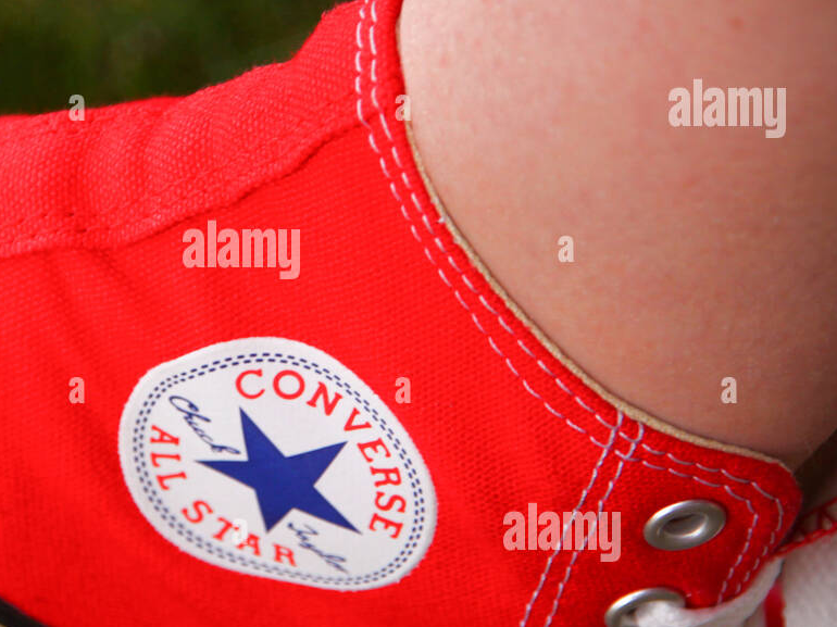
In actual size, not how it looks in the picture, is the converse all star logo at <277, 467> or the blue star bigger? the converse all star logo
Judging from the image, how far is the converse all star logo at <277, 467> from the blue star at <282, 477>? ~2 mm
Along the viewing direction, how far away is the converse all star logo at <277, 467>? ~274 mm
